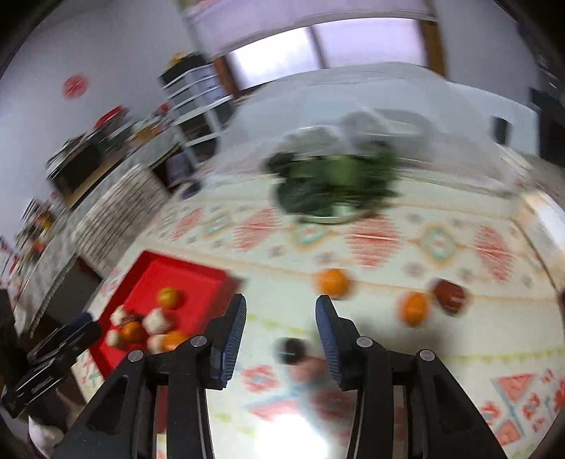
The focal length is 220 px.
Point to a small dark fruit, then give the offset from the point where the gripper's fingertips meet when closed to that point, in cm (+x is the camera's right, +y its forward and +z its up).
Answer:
(291, 350), offset (1.1, 5.4, -6.3)

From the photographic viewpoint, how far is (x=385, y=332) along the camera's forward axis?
0.18m

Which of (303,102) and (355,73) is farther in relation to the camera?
(303,102)

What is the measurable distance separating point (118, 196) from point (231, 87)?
126.5 centimetres

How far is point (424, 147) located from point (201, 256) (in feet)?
1.46

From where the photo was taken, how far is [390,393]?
0.158 feet

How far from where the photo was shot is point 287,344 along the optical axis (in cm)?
18.9

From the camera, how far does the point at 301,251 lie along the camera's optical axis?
0.29 metres

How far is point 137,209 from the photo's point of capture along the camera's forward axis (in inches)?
26.32

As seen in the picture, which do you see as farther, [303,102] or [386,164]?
[303,102]

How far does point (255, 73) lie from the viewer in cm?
124.7

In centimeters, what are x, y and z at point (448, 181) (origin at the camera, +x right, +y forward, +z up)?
(29.2, 27.7, 10.7)

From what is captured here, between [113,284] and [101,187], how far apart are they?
3.195 feet

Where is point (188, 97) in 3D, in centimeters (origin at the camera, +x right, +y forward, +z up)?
(-61.2, 113.2, 99.4)

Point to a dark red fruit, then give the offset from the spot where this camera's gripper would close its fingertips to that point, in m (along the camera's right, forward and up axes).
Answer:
(450, 296), offset (0.166, 0.029, -0.015)

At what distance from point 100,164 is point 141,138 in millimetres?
368

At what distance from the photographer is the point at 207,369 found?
0.224ft

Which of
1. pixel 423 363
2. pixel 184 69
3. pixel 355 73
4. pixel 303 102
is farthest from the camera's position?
pixel 184 69

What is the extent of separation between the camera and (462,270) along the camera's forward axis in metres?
0.19
